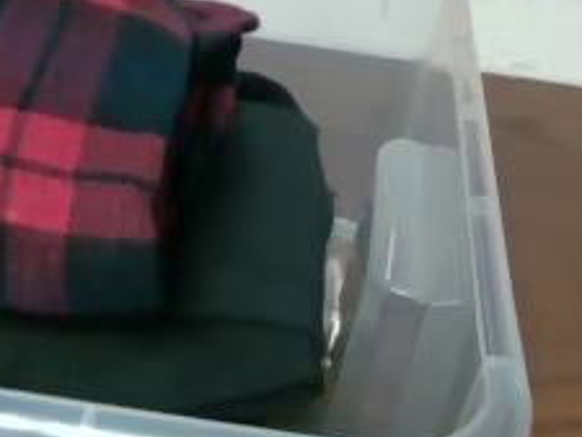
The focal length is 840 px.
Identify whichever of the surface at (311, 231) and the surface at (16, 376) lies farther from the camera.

surface at (311, 231)

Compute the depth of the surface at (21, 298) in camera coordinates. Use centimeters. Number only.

19.2

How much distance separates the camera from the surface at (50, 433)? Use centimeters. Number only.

13.7

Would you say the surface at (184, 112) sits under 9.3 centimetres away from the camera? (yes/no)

No

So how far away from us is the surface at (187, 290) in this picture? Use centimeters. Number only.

21.7

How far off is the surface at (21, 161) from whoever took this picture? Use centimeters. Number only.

18.9

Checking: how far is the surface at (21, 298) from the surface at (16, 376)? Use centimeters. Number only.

2.1

